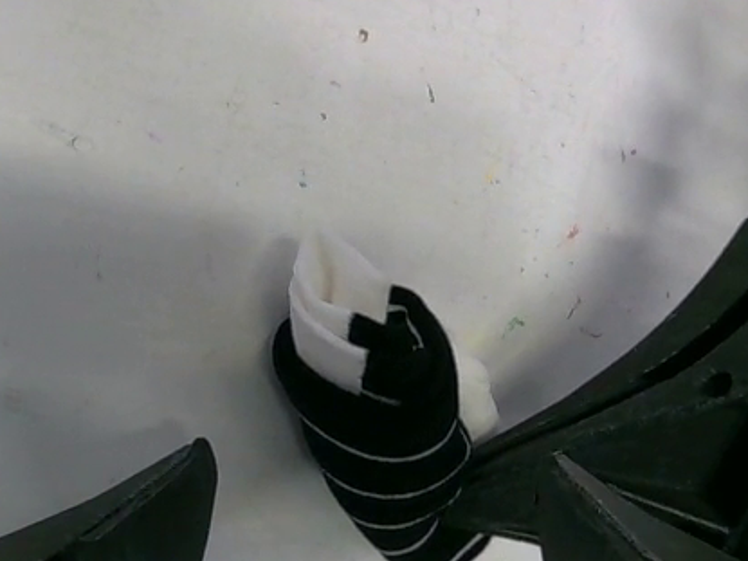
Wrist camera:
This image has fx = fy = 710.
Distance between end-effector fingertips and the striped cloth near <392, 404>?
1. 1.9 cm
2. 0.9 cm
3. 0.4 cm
1
